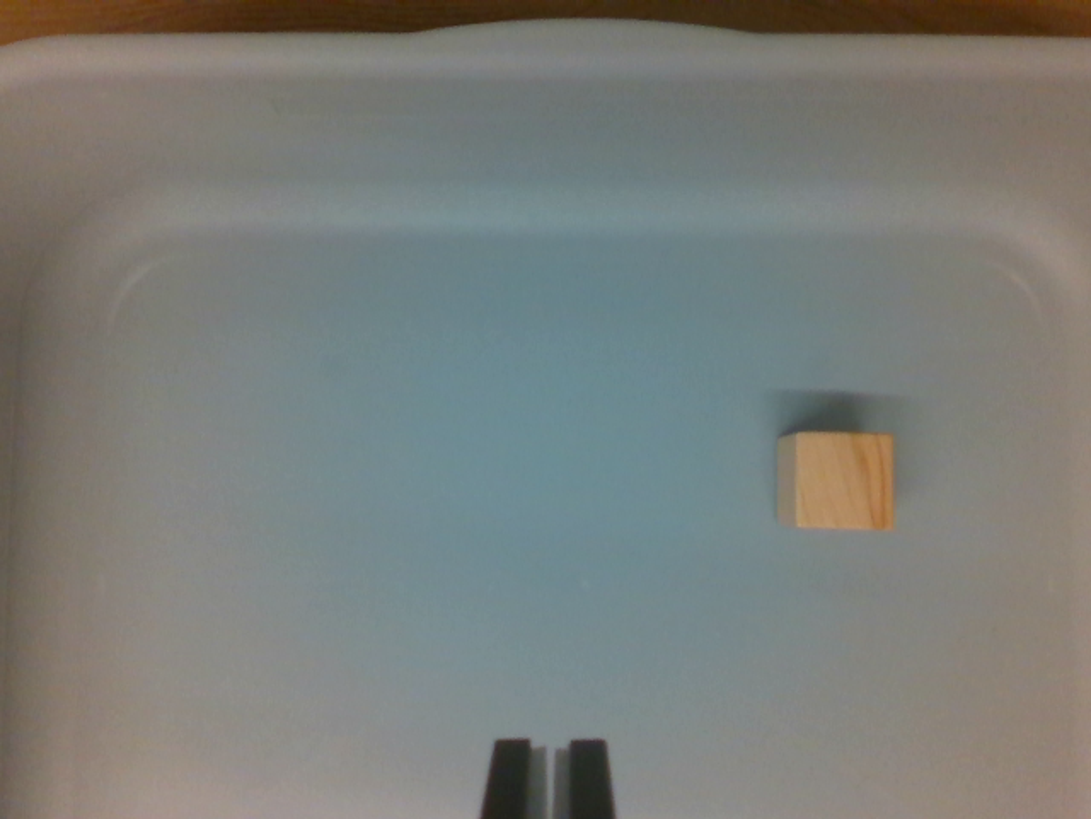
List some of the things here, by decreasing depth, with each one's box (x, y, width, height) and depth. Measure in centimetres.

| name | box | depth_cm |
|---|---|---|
| white plastic tray | [0, 22, 1091, 797] | 52.2 |
| wooden block | [777, 432, 118, 99] | 47.6 |

